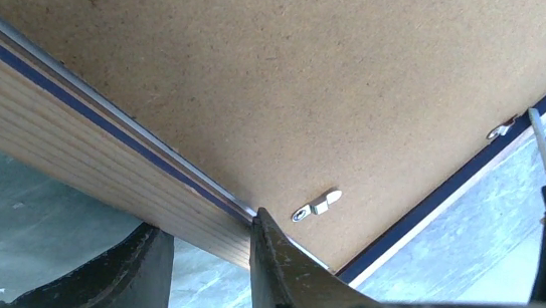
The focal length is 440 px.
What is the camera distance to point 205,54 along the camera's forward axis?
0.103 meters

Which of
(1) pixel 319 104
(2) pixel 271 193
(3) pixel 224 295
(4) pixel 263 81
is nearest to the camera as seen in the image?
(4) pixel 263 81

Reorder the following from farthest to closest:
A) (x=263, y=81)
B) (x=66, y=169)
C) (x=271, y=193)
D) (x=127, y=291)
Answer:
(x=271, y=193)
(x=263, y=81)
(x=66, y=169)
(x=127, y=291)

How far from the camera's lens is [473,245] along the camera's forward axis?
1.619 ft

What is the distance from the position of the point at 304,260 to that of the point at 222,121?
0.154 feet

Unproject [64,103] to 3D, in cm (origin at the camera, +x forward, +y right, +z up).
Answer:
(8.7, -4.4, 1.1)

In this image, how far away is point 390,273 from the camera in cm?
36.8

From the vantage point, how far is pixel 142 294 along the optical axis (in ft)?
0.296

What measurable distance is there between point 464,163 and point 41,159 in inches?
8.79

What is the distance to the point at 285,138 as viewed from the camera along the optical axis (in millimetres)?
143

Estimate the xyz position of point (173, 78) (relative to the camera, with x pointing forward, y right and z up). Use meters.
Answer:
(0.103, -0.024, 0.018)

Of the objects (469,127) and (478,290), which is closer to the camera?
(469,127)

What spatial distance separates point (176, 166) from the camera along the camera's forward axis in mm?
121

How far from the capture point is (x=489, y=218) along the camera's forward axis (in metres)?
0.445

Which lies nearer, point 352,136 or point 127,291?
point 127,291

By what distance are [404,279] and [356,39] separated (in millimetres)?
336

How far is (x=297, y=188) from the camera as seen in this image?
168mm

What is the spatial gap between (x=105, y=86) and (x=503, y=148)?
0.750 ft

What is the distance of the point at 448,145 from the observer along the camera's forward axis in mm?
224

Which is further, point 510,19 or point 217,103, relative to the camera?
point 510,19

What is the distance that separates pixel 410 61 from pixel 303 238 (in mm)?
90

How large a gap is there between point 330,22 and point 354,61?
2.1 centimetres

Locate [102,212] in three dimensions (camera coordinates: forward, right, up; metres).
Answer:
(0.127, -0.052, -0.018)
